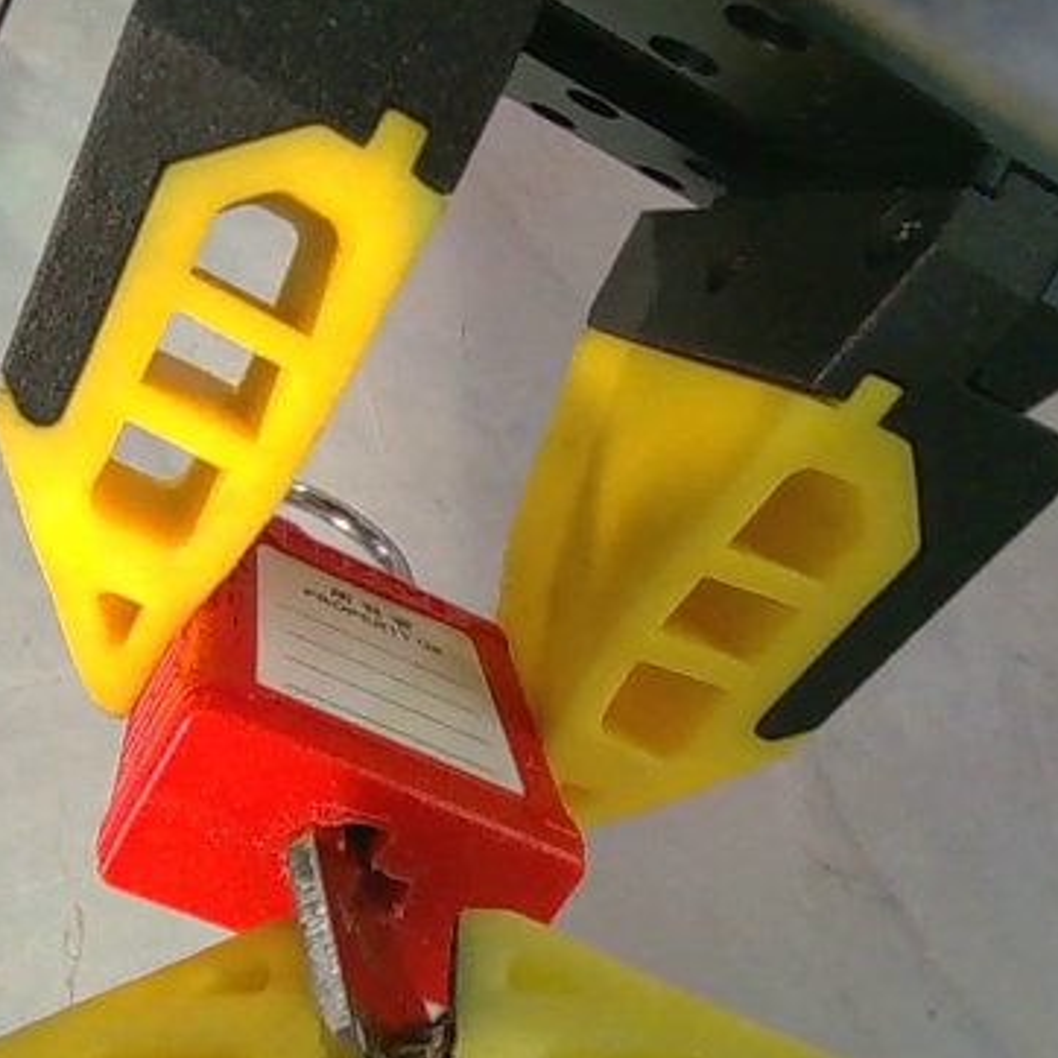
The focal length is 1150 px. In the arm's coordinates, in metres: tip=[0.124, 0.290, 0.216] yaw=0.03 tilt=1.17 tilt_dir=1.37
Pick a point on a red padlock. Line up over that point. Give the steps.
Red padlock: pixel (322, 699)
Spot straight below the gripper: (390, 983)
Gap right in the picture ≈ -0.009 m
Gap up in the picture ≈ 0.021 m
Picture right, in the arm's axes = (cos(yaw), sin(yaw)) = (cos(0.03), sin(0.03)) = (1.000, 0.030)
Picture up, in the arm's axes = (-sin(yaw), cos(yaw)) = (-0.030, 1.000)
Move = gap right × picture right + gap up × picture up = -0.009 × (1.000, 0.030) + 0.021 × (-0.030, 1.000) = (-0.010, 0.021) m
Target = tip + move = (0.124, 0.290) + (-0.010, 0.021) = (0.114, 0.311) m
Distance to move = √((-0.010)² + 0.021²) = 0.023 m
Lined up before moving (within 0.02 m)? 0.023 ≥ 0.02, so no
